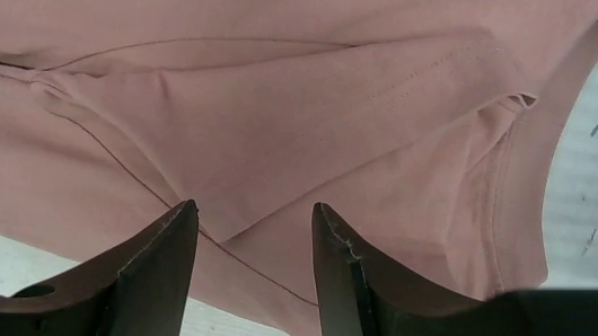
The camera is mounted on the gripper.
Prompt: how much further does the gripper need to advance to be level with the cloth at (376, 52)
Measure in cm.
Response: About 9.0 cm.

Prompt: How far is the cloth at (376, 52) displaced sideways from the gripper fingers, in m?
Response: Right 0.054 m.

